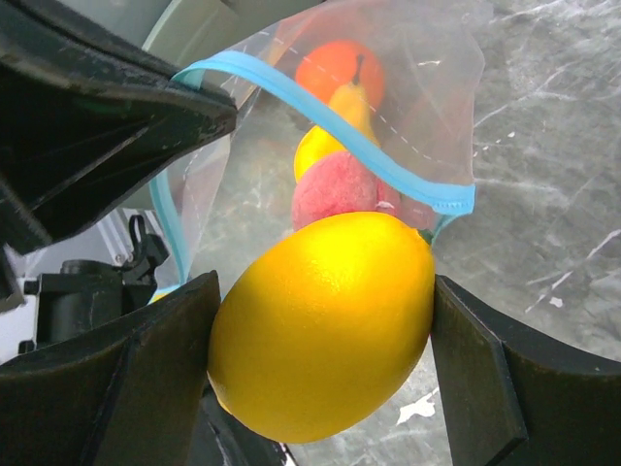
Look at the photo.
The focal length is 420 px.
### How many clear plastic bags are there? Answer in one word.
One

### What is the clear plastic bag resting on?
The bag is resting on a grey marbled surface.

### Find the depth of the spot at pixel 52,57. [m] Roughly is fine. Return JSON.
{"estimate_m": 0.10}

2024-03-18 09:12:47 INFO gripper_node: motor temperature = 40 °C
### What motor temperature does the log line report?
The log line reports a motor temperature of 40 °C.

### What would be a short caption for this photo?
Gripper holding yellow fruit by a bag

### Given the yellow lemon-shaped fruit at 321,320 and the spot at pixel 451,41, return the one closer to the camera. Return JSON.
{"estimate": "yellow lemon-shaped fruit at 321,320"}

